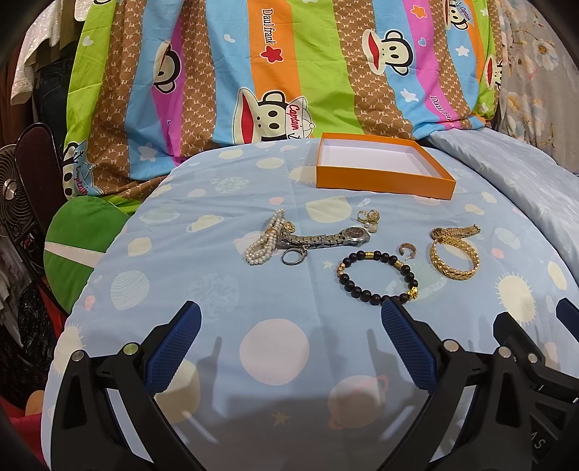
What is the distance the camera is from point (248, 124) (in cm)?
52.0

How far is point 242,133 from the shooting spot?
1.725 feet

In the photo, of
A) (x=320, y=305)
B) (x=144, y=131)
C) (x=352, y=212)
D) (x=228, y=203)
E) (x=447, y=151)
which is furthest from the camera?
(x=144, y=131)

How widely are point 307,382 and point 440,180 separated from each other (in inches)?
11.43

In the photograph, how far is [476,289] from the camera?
147 mm

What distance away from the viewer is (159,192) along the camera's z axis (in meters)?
0.327

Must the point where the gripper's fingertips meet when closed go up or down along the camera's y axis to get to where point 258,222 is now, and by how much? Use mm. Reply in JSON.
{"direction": "up", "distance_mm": 49}

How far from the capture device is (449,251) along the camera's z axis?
18.7 centimetres

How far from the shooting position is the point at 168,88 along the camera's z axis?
50.4 cm

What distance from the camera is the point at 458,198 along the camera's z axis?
0.266m

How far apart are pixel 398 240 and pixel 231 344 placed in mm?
180

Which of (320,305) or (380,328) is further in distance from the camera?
(320,305)

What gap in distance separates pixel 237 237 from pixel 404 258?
166 millimetres

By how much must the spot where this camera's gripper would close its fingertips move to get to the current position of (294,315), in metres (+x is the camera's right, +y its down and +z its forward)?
(0.004, 0.023, 0.023)

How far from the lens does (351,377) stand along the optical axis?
0.114 meters

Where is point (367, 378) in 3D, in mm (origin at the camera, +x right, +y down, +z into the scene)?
(49, 89, 112)

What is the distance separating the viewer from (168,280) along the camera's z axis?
0.182 meters

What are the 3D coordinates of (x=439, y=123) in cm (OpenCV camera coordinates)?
(45.9, -34.3, 50.3)

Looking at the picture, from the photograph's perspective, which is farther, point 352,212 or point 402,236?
point 352,212

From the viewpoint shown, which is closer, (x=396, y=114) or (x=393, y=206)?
(x=393, y=206)

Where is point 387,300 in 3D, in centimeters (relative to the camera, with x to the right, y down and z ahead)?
(5.1, 3.4, 10.5)

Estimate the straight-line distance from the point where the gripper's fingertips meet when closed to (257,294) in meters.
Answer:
0.048

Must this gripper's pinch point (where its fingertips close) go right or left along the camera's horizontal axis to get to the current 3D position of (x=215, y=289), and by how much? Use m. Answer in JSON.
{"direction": "left", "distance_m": 0.062}

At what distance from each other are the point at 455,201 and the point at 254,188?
299 mm

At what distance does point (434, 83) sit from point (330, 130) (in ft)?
1.574

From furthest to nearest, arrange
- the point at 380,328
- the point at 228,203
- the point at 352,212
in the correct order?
the point at 228,203 > the point at 352,212 > the point at 380,328

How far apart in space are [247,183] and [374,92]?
48.8 cm
